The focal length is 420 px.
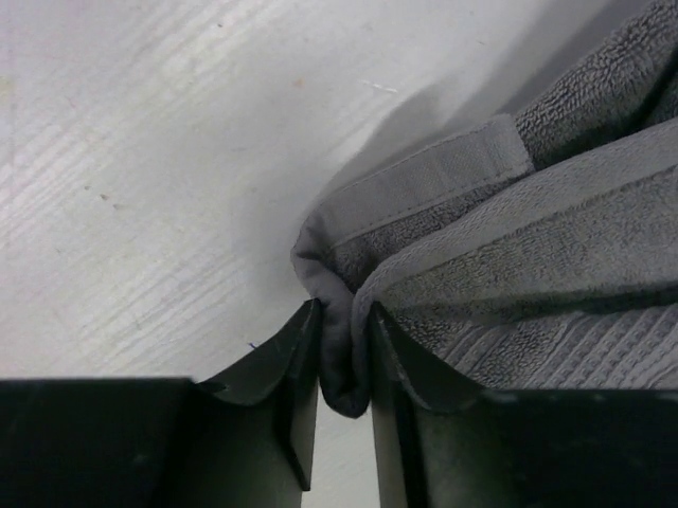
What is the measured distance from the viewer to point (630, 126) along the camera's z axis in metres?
0.141

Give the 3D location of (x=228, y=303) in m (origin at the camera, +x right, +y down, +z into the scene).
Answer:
(-0.045, 0.016, 0.158)

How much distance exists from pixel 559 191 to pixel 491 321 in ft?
0.170

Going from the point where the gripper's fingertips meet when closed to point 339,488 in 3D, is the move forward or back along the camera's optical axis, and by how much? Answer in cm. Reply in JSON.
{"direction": "forward", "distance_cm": 6.1}

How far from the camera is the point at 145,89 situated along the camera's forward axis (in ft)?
0.412

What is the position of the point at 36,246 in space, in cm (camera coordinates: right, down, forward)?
(-10.5, -0.5, 13.9)

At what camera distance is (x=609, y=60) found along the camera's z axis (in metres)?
0.132

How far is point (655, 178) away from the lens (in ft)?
0.455

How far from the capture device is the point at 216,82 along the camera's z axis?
128mm

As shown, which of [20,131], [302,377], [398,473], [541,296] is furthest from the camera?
[541,296]

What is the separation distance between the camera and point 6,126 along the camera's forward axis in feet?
0.405

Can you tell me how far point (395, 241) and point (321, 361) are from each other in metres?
0.048

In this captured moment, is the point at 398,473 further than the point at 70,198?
No

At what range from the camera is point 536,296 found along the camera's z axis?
151mm

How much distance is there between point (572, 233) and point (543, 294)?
0.079 ft

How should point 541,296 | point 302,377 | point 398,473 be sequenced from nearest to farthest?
1. point 398,473
2. point 302,377
3. point 541,296

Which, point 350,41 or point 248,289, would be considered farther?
point 248,289

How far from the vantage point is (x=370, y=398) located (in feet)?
0.453

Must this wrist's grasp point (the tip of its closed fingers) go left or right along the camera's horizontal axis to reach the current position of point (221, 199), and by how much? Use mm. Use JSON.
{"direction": "left", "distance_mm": 42}

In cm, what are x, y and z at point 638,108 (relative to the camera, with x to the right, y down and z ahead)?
(9.7, -5.1, 13.8)

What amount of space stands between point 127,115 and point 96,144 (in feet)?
0.045

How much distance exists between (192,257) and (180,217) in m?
0.015

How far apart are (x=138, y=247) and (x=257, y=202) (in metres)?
0.045

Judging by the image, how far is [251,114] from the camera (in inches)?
5.24

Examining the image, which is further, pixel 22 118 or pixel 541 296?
pixel 541 296

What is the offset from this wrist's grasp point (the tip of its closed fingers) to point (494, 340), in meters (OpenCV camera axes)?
(0.055, 0.011, 0.003)

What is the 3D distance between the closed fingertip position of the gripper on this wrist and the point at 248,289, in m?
0.038
